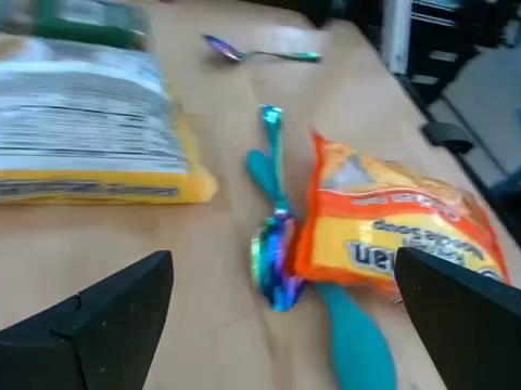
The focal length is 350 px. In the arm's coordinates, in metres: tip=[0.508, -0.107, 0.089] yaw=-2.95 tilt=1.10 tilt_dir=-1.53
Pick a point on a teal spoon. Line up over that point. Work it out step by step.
Teal spoon: pixel (360, 352)
Where the gripper would land: (222, 349)
Gap right in the picture ≈ 0.068 m
Gap up in the picture ≈ 0.001 m
Picture right, in the arm's axes = (cos(yaw), sin(yaw)) = (cos(-2.95), sin(-2.95)) = (-0.982, -0.190)
Picture up, in the arm's axes = (-sin(yaw), cos(yaw)) = (0.190, -0.982)
Move = gap right · picture right + gap up · picture up = 0.068 · (-0.982, -0.190) + 0.001 · (0.190, -0.982) = (-0.067, -0.014) m
Target = tip + move = (0.508, -0.107) + (-0.067, -0.014) = (0.441, -0.121) m
Distance to move = √((-0.067)² + (-0.014)²) = 0.068 m
Already lined up (within 0.02 m)? 0.068 ≥ 0.02, so no
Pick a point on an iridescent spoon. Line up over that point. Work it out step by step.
Iridescent spoon: pixel (236, 55)
Where the gripper would land: (222, 349)
Gap right in the picture ≈ -0.006 m, ignoring height (the point only appears right of the landing spot because of the viewpoint)
Gap up in the picture ≈ 0.254 m
Picture right, in the arm's axes = (cos(yaw), sin(yaw)) = (cos(-2.95), sin(-2.95)) = (-0.982, -0.190)
Picture up, in the arm's axes = (-sin(yaw), cos(yaw)) = (0.190, -0.982)
Move = gap right · picture right + gap up · picture up = -0.006 · (-0.982, -0.190) + 0.254 · (0.190, -0.982) = (0.054, -0.248) m
Target = tip + move = (0.508, -0.107) + (0.054, -0.248) = (0.562, -0.355) m
Distance to move = √(0.054² + (-0.248)²) = 0.254 m
Already lined up (within 0.02 m)? 0.254 ≥ 0.02, so no
